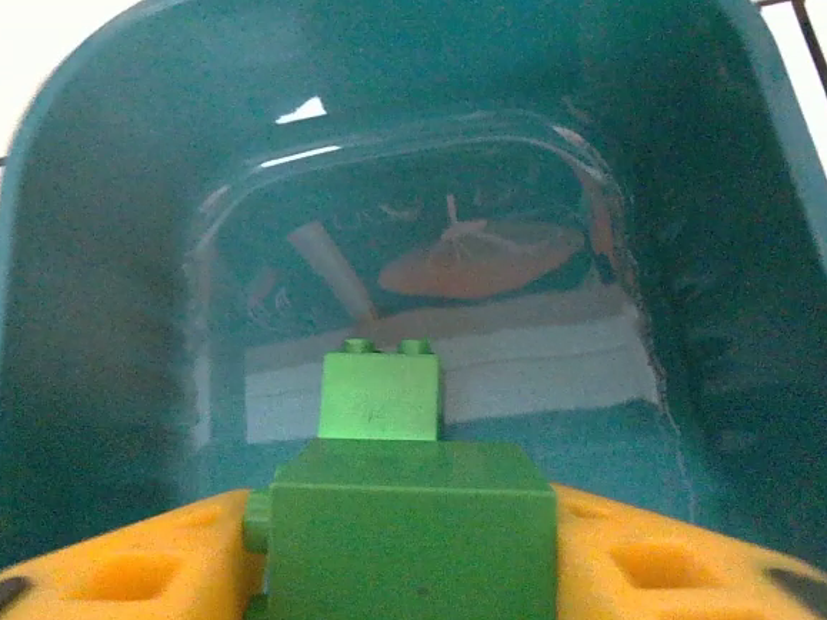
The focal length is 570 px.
- How far laterally do the gripper fingers have to travel to be aligned with the teal container at (542, 167), in mm?
- Right 47 mm.
- Robot self-check: advance 200 mm in gripper direction; still short of the teal container at (542, 167)? Write 1 for yes and 0 for no.
- 0
